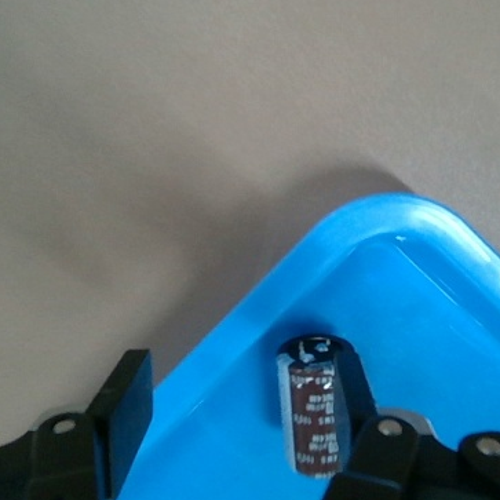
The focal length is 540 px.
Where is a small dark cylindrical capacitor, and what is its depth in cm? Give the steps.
Location: (311, 394)
Endpoints: (314, 336), (314, 477)
Size in pixels = 477 - 336 = 141 px
True size: about 5.1 cm
Distance from the camera = focal length * true size / size in pixels = 540 * 5.1 / 141 = 19.5 cm
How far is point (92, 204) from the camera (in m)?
0.21
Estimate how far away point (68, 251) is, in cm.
21.6
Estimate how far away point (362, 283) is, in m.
0.21
